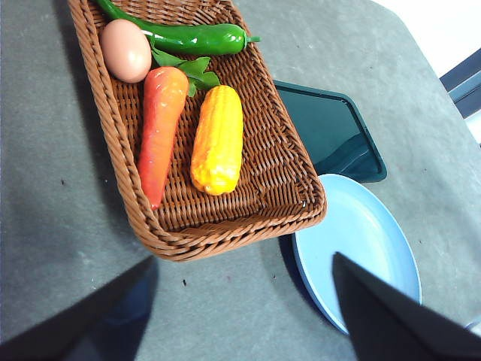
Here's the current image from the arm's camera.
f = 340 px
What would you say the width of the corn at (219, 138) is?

1.8 inches.

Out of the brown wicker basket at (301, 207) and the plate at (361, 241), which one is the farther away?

The plate.

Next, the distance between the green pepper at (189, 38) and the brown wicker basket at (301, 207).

8.6 inches.

